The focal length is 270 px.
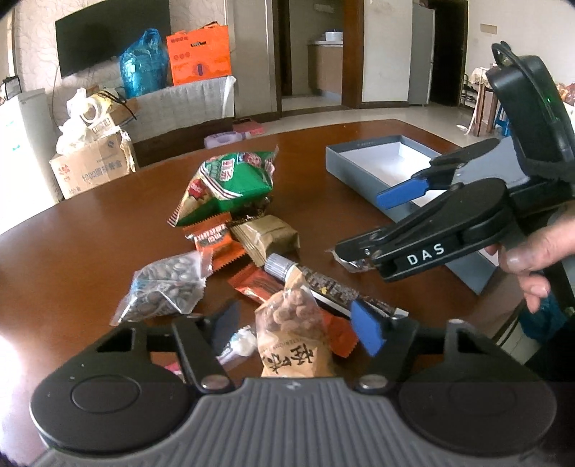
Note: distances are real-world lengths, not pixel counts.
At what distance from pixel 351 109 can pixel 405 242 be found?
299.2cm

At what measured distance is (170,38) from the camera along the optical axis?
1220mm

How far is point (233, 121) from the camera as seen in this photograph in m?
2.108

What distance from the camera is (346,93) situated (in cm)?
273.4

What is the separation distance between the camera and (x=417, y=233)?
5.38 inches

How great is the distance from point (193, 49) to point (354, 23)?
187.8 centimetres

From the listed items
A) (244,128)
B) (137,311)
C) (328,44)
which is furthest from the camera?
(328,44)

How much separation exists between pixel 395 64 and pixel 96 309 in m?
3.554

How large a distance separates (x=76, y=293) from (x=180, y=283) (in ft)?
0.512

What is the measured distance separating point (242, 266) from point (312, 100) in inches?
129.41

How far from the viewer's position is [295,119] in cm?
229.7

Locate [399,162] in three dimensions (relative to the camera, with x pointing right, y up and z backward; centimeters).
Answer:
(19.5, 13.7, -44.0)

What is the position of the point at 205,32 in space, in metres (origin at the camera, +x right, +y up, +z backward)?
(-0.558, 1.342, -1.275)

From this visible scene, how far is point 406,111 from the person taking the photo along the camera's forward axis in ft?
9.241

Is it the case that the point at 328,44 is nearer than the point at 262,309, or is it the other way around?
the point at 262,309

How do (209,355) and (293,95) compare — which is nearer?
(209,355)

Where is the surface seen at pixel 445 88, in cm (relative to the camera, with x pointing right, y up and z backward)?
(269.8, 262.9, -353.0)

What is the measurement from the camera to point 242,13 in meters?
1.588

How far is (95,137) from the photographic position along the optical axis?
1117 millimetres

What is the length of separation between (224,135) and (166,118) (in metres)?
0.447

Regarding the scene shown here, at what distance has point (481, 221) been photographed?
107 mm

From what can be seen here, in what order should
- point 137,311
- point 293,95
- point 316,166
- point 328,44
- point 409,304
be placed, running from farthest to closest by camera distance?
point 293,95
point 328,44
point 316,166
point 409,304
point 137,311

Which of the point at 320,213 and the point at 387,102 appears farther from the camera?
the point at 387,102
